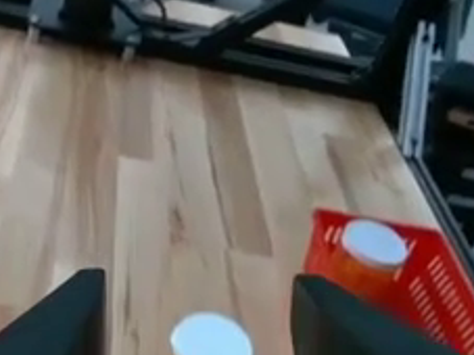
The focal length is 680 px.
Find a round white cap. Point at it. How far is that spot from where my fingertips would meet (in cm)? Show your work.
Where the fingertips would meet: pixel (208, 311), depth ~ 11.0 cm
Round white cap: pixel (209, 339), depth ~ 38.2 cm
Ahead = object depth - fingertip depth = 38.2 - 11.0 = 27.2 cm
Right of the fingertips ~ 2.6 cm
Down from the fingertips ~ 6.4 cm
Total distance = sqrt(ahead**2 + right**2 + down**2) = sqrt(27.2**2 + 2.6**2 + 6.4**2) = 28.1 cm
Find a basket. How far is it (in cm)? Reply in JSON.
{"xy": [431, 299], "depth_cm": 52.1}
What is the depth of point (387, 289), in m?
0.496
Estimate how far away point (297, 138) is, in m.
0.716
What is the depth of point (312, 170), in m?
0.674
